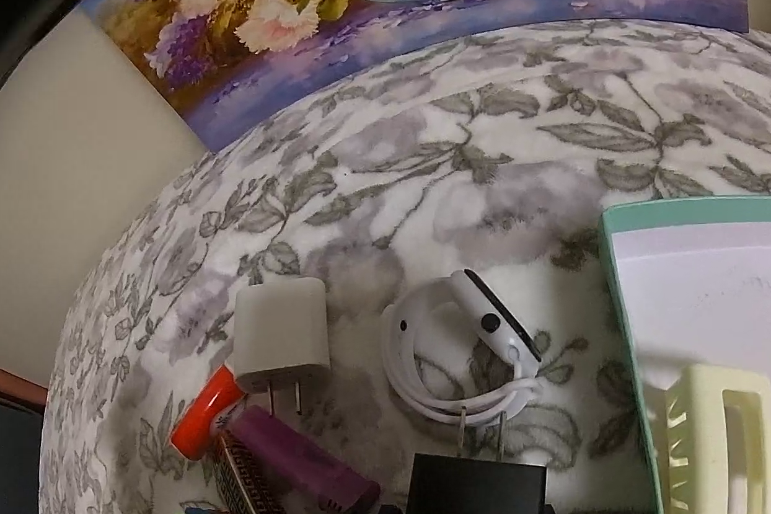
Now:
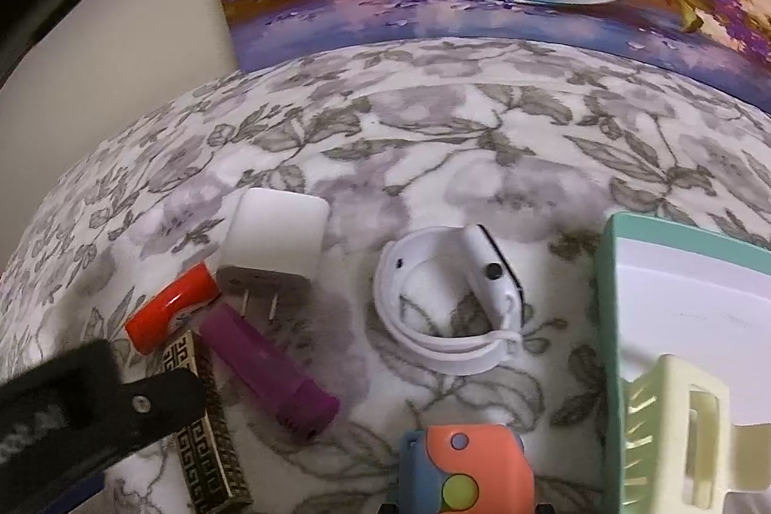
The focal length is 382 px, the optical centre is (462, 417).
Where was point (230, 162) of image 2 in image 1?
[223, 254]
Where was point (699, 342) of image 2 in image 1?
[731, 322]
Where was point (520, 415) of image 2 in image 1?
[558, 452]
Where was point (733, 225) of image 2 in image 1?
[739, 172]
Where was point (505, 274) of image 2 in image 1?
[503, 322]
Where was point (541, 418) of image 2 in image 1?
[580, 451]
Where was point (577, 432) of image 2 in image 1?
[619, 457]
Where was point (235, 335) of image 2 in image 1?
[272, 429]
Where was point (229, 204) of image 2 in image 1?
[233, 298]
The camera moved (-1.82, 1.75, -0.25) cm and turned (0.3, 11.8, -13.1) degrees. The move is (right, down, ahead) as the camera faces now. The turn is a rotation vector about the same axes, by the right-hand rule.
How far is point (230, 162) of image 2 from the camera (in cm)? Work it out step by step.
Same point in image 1: (223, 254)
Lens distortion: too large to triangulate
Estimated depth ≈ 16.2 cm
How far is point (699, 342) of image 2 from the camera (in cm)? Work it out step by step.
Same point in image 1: (731, 322)
Lens distortion: too large to triangulate
Estimated depth ≈ 13.5 cm
